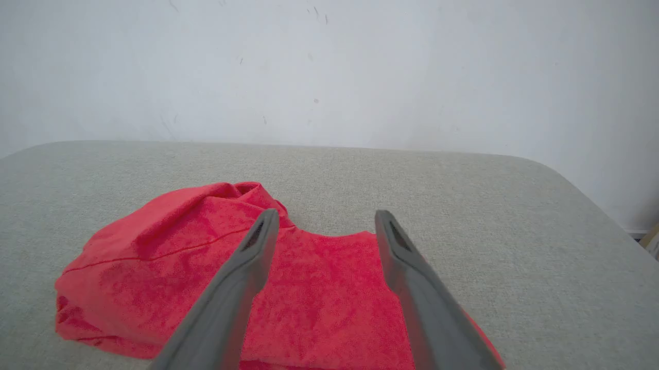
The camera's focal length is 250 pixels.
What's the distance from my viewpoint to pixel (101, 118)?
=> About 64.8 centimeters.
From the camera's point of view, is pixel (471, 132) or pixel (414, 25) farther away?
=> Pixel (471, 132).
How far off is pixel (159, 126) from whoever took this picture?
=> About 64.1 centimeters.
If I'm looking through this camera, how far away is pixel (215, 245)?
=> About 18.5 centimeters.
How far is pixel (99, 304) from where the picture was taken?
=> About 15.5 centimeters.
